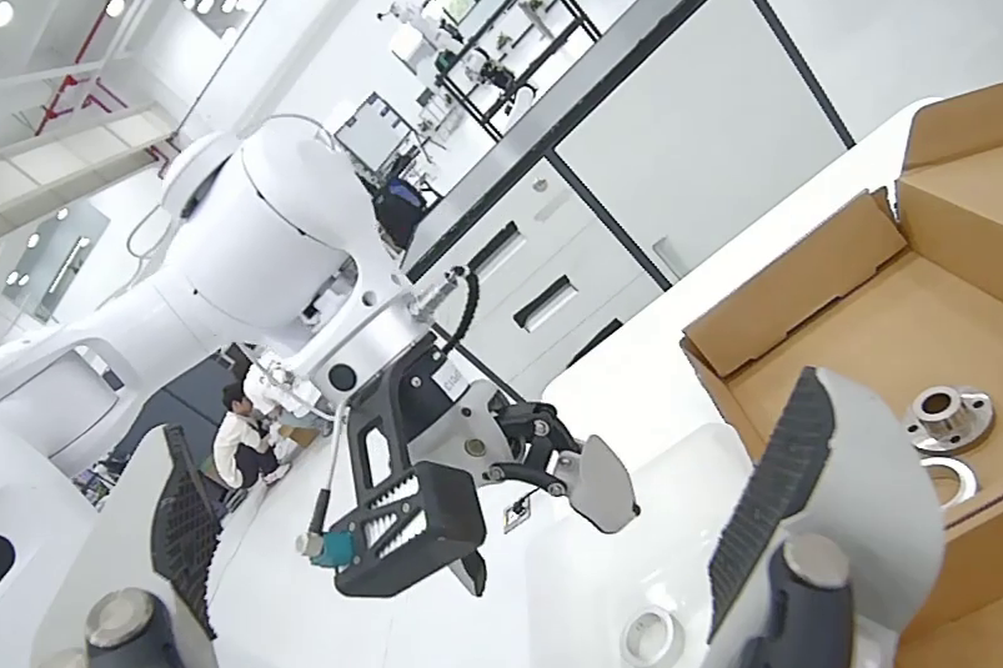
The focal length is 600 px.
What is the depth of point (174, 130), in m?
5.965
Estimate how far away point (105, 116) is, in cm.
566.4
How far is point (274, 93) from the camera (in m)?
5.943
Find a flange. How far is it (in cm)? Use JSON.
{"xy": [942, 412], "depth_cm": 38.7}
